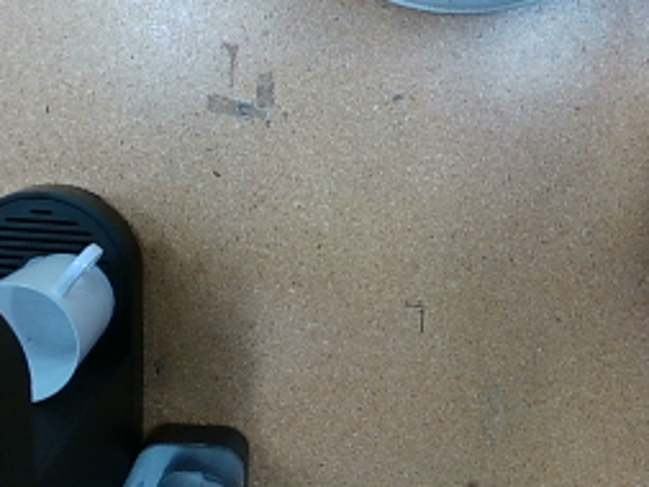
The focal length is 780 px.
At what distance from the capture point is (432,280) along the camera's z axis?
1.811 feet

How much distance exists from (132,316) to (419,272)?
0.656ft

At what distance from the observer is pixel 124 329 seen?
536 mm

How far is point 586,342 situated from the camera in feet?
1.833

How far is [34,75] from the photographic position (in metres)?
0.526

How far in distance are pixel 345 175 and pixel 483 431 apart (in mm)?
216

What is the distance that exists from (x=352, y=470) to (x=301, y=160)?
9.29 inches

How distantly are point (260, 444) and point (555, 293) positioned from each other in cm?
24.2

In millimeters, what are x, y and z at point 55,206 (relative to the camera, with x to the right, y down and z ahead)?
(-176, -24, 517)

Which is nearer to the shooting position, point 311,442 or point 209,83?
point 209,83

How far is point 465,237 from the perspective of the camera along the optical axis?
1.783 ft

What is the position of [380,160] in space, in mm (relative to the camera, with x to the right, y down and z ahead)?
(39, -57, 533)

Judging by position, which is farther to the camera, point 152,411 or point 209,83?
point 152,411

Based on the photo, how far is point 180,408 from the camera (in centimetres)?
58.3

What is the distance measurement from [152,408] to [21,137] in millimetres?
215

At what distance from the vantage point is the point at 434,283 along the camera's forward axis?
552mm

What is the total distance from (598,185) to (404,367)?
186mm

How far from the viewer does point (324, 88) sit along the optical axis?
0.522 m

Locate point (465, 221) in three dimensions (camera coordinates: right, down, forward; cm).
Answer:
(9.8, -1.5, 54.1)

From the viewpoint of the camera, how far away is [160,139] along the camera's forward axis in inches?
21.01

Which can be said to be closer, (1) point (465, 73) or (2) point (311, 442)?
(1) point (465, 73)
